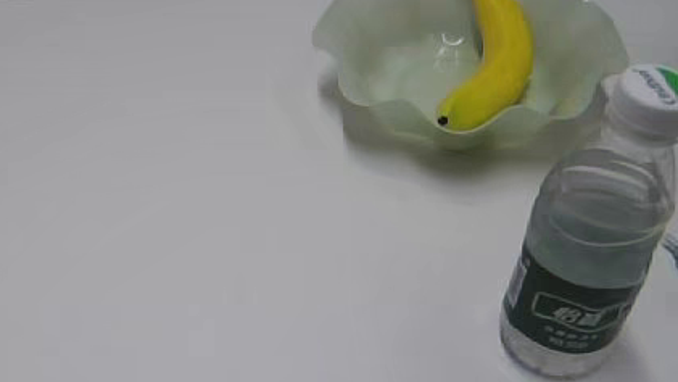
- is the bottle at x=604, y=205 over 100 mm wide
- nope
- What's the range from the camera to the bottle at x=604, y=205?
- 0.337 m
